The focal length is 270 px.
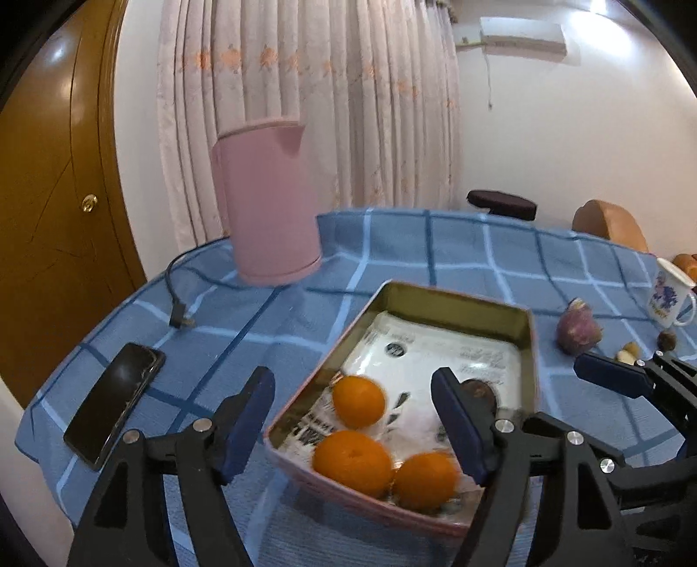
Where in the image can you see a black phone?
[116,401]

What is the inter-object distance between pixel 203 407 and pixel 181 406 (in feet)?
0.08

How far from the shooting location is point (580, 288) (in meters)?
0.32

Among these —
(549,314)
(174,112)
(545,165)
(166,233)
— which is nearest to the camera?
(549,314)

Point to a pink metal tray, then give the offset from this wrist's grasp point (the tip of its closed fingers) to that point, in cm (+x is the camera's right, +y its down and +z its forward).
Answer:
(458, 300), offset (10.3, -3.5, 11.4)

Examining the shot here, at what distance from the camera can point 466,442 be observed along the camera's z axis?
7.2 centimetres

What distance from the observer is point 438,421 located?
17.8 cm

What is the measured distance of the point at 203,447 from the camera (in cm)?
6.0

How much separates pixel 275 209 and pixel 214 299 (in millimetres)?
147

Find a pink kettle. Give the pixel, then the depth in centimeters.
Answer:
(268, 204), 31.8 centimeters

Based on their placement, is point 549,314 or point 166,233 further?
point 166,233

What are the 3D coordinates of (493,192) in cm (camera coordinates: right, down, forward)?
(127.7, -97.0, 201.8)

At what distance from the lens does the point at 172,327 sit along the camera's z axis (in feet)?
0.94

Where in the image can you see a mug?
(669, 299)

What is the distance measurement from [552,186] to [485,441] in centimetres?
275.7

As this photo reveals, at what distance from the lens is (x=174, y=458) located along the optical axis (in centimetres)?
5.8

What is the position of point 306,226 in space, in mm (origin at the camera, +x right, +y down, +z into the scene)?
(-64, -106, 368)

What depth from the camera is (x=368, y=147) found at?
1.27 m

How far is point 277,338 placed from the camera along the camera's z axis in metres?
0.26

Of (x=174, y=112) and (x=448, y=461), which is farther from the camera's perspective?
(x=174, y=112)

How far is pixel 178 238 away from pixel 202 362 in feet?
2.31
